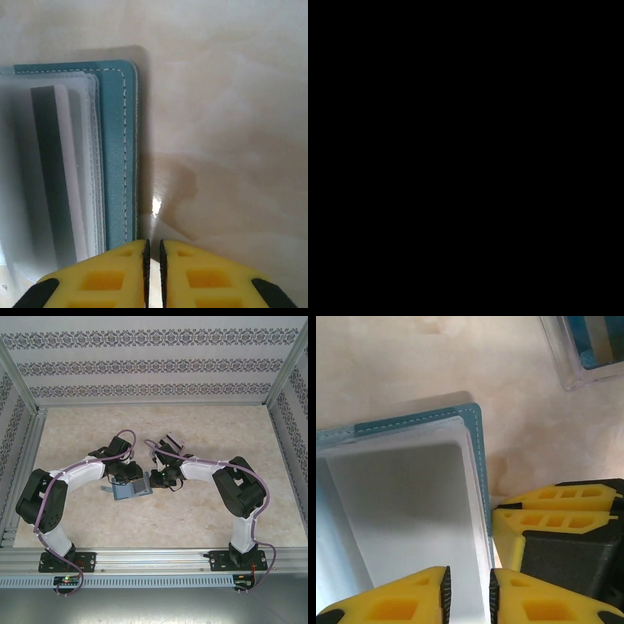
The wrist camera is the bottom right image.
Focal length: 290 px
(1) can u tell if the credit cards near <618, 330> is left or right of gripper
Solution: For the credit cards near <618, 330>, it's right.
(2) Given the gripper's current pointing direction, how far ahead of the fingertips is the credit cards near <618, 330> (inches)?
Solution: Approx. 3.4 in.
